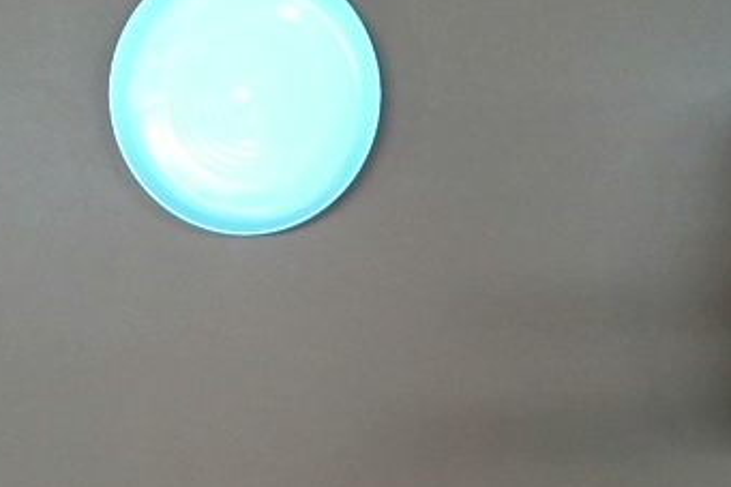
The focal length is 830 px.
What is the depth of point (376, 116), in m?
0.56
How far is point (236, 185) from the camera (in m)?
0.59
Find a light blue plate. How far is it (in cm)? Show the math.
Location: (247, 80)
Edge pixels: (110, 94), (380, 94)
Size in pixels = 380 − 110 = 270 px
Actual size ≈ 18.5 cm
Depth = focal length × actual size ÷ size in pixels = 830 × 18.5 ÷ 270 = 56.9 cm
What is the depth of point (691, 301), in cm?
59.3
